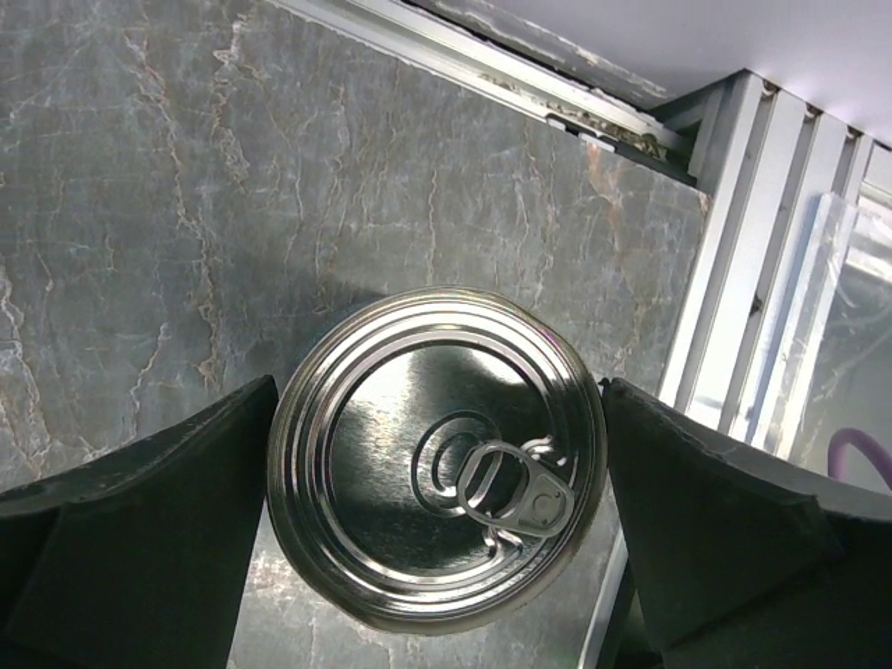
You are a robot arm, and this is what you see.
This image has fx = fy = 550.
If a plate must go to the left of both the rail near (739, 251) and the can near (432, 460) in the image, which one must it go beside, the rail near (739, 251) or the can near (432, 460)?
the can
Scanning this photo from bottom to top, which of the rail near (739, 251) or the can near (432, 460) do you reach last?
the rail
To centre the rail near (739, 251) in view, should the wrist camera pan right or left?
right
